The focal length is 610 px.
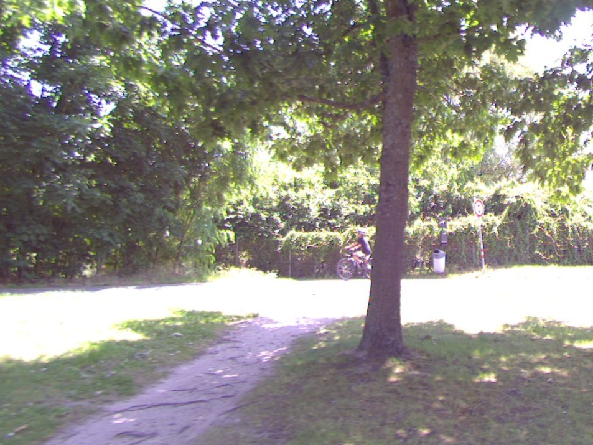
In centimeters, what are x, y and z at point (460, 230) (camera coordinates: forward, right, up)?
(2077, 573, -26)

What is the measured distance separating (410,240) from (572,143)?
38.9 ft

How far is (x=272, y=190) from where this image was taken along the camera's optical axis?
2461 cm

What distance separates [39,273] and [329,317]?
8.75m

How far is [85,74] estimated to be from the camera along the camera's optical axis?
1389 cm

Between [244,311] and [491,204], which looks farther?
[491,204]

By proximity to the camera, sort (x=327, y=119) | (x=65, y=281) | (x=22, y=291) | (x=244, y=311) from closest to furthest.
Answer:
1. (x=327, y=119)
2. (x=244, y=311)
3. (x=22, y=291)
4. (x=65, y=281)

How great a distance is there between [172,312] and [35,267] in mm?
8917

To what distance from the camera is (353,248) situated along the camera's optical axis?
72.4 feet

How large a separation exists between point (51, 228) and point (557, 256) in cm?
1701

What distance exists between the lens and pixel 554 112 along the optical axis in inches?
369

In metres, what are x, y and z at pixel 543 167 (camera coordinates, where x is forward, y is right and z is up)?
(9.94, 4.21, 0.91)

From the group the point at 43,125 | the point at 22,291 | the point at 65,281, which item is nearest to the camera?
the point at 22,291

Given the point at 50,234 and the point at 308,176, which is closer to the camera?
the point at 50,234

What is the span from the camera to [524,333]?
799cm

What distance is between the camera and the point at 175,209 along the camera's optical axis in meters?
19.5

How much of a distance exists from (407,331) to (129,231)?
32.2 feet

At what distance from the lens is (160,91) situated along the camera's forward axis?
696cm

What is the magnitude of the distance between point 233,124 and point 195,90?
0.58 m

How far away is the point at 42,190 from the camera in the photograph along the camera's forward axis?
47.8 ft

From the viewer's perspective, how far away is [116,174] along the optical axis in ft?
52.3

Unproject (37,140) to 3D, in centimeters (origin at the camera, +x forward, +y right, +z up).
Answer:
(1405, -526, 163)

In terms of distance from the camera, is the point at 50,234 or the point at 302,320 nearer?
the point at 302,320
